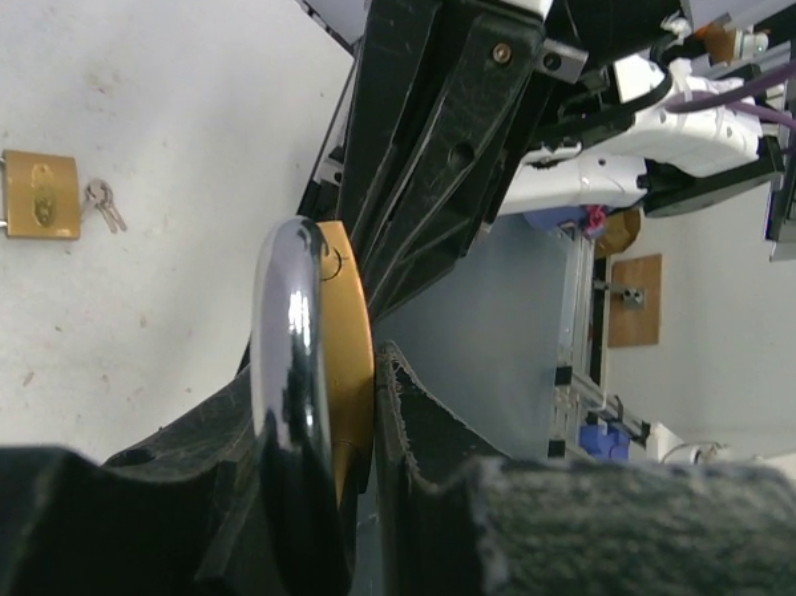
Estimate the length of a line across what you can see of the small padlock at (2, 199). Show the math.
Real span ≈ 5.7 cm
Edges: (2, 153), (2, 227)
Span in pixels = 227 - 153 = 74 px
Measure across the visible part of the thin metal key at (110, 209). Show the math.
Real span ≈ 4.7 cm
Edges: (89, 184), (127, 229)
Span in pixels = √((127 - 89)² + (229 - 184)²) = 59 px
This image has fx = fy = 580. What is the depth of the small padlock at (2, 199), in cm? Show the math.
Distance = focal length × real span / span in pixels = 580 × 5.7 / 74 = 44.7 cm
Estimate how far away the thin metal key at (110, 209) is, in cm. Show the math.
Distance = focal length × real span / span in pixels = 580 × 4.7 / 59 = 46.2 cm
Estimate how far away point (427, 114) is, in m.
0.20
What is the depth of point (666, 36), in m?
0.24
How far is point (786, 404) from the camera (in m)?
2.09
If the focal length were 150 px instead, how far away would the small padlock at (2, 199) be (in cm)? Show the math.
Distance = focal length × real span / span in pixels = 150 × 5.7 / 74 = 11.6 cm
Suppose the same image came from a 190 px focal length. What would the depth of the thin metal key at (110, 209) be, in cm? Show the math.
Distance = focal length × real span / span in pixels = 190 × 4.7 / 59 = 15.1 cm
